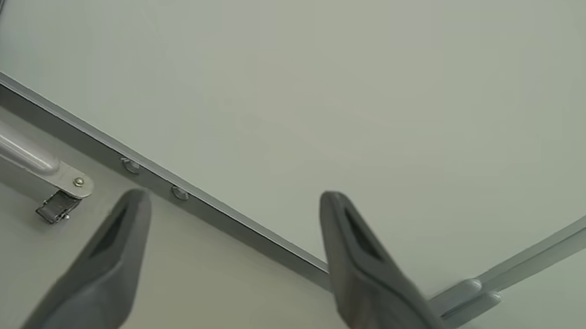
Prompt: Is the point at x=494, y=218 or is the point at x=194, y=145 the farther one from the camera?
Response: point at x=494, y=218

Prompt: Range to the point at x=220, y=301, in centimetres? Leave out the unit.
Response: 70.8

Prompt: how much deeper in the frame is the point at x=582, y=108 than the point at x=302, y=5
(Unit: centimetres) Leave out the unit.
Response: 10.5

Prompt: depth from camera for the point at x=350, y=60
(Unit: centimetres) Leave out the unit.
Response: 60.2

